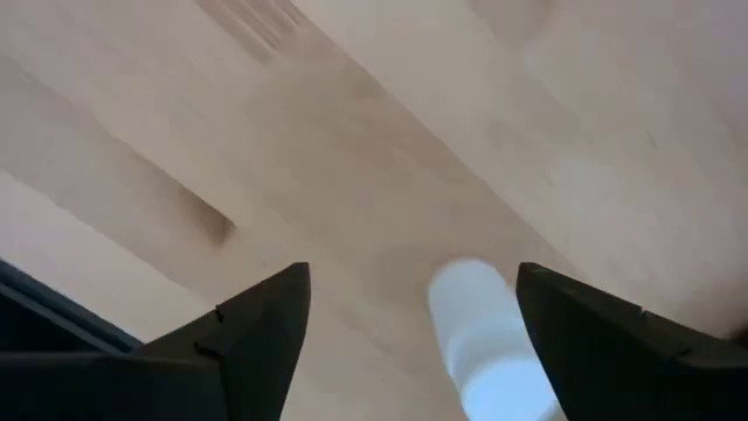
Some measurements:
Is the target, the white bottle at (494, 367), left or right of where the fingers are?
right

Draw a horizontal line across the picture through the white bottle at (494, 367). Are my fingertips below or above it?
above

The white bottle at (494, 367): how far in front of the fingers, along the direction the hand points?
9 mm

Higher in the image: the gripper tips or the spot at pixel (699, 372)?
the gripper tips

